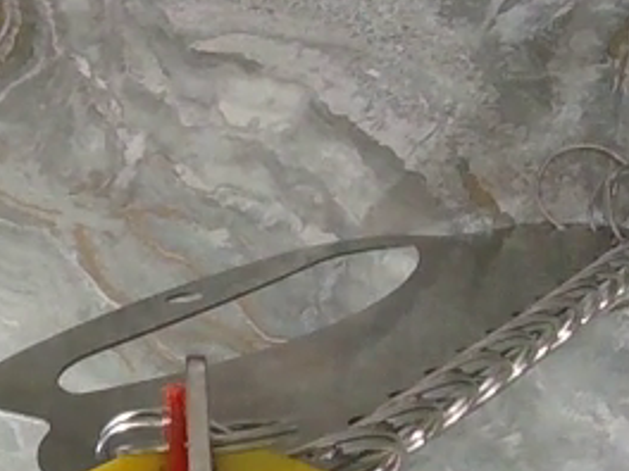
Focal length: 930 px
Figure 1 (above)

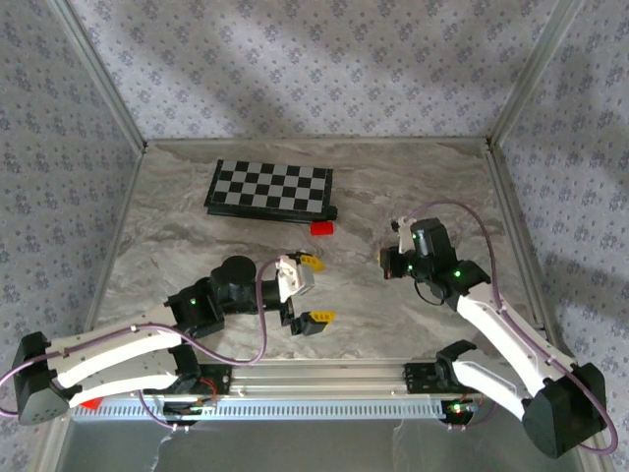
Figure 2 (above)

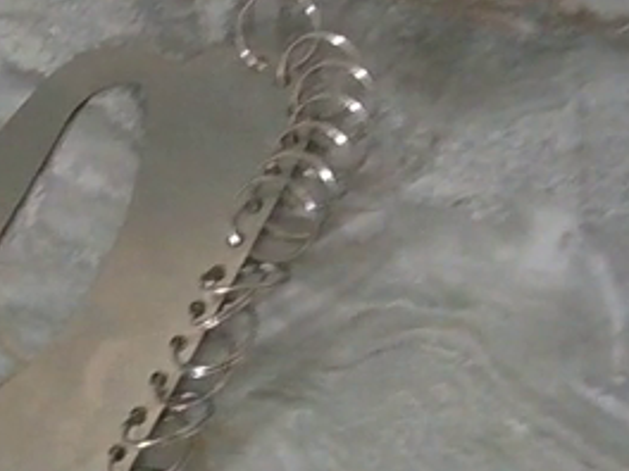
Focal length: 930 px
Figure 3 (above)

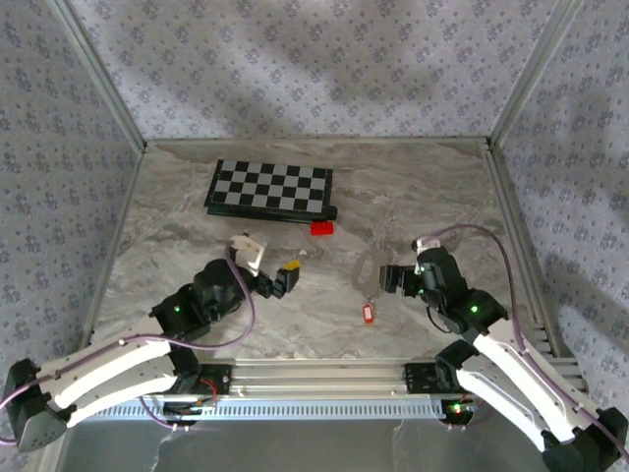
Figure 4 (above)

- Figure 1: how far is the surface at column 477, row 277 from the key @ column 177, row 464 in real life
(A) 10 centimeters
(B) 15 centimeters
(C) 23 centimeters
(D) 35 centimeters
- (B)
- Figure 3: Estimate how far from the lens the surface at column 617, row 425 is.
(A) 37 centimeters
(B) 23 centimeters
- (B)
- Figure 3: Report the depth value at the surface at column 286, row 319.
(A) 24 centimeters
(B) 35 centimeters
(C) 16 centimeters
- (A)
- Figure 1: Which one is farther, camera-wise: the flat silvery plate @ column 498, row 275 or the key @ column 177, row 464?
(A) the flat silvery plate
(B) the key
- (A)
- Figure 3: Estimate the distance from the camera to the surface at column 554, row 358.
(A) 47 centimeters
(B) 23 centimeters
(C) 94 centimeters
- (B)
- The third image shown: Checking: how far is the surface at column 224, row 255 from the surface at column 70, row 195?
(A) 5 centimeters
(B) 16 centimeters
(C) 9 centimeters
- (A)
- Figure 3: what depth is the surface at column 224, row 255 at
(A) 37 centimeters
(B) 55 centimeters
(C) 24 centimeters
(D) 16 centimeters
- (C)
